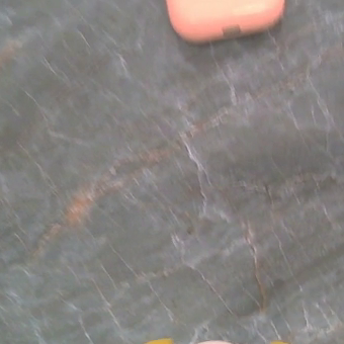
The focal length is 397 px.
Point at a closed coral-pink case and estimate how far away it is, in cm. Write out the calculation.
Location: (223, 4)
Edge pixels: (167, 8), (283, 8)
Apparent span = 283 − 167 = 116 px
Real span ≈ 5.9 cm
Distance from the camera = focal length × real span / apparent span = 397 × 5.9 / 116 = 20.2 cm
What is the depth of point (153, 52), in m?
0.211
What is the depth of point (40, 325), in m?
0.184
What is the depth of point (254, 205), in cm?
18.9
